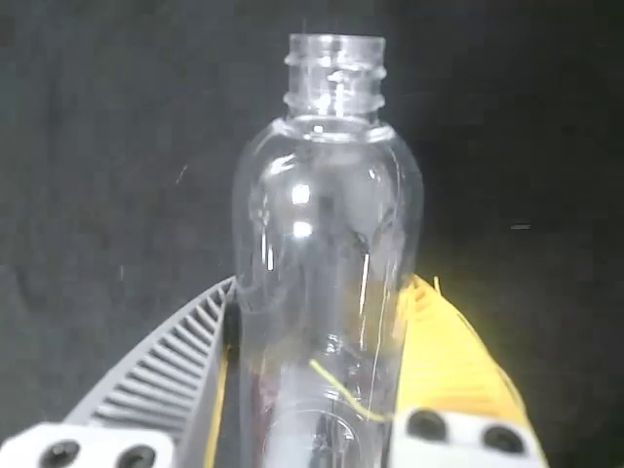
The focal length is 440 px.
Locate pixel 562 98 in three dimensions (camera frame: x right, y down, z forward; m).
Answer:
(0.075, -0.037, 0.128)

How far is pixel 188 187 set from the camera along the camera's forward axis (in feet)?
0.507

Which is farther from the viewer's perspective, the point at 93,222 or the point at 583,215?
the point at 93,222

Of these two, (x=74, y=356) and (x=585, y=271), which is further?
(x=74, y=356)

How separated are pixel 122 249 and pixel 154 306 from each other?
0.081 feet

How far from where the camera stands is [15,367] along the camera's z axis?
7.45 inches

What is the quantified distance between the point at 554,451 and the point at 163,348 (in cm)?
14.2

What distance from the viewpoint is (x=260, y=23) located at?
0.453 feet

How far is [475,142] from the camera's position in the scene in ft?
0.443

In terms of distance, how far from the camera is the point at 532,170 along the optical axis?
0.440 feet

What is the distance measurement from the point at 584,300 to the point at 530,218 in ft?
0.105

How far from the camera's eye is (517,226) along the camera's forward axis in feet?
0.455

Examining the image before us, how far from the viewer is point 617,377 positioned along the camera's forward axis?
0.145 m

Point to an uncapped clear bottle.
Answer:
[326, 195]

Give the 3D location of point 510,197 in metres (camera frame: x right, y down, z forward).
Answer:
(0.064, -0.010, 0.137)

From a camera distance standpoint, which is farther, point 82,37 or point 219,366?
point 82,37

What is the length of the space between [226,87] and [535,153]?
98 mm

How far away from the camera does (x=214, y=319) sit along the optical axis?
0.110 m
